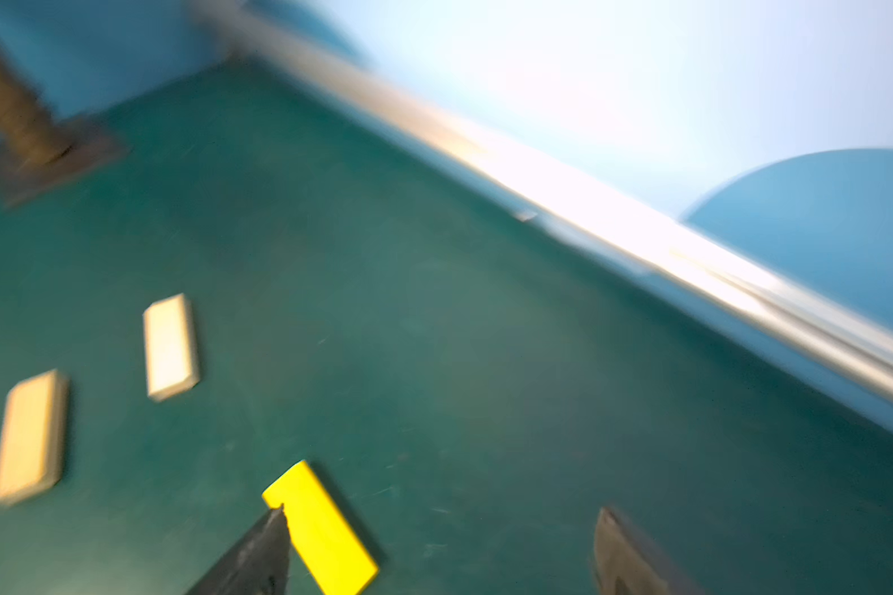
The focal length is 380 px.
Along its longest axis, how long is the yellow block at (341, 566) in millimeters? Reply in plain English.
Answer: Maybe 96 millimeters.
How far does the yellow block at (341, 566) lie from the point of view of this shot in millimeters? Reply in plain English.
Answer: About 263 millimeters from the camera.
